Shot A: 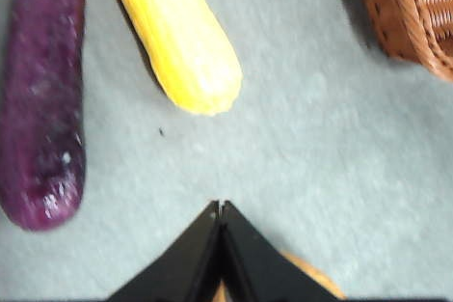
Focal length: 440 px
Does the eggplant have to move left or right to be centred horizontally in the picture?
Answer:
right
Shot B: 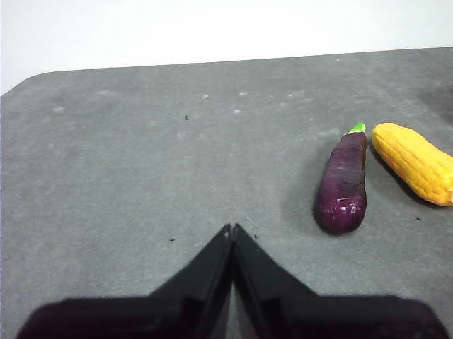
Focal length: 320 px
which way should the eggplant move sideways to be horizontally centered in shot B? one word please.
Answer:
left
